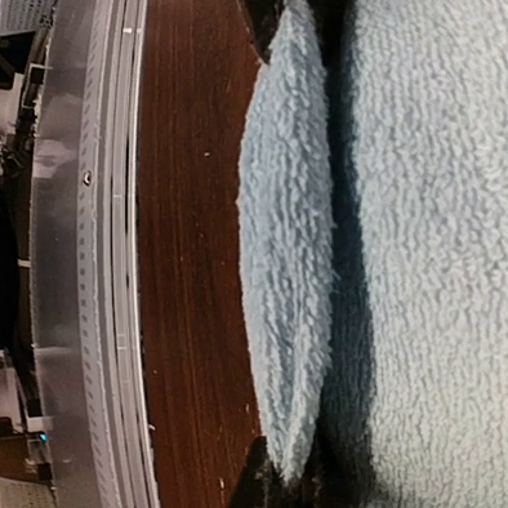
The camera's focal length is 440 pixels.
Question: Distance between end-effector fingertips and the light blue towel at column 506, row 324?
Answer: The fingertips are 6.2 centimetres from the light blue towel at column 506, row 324.

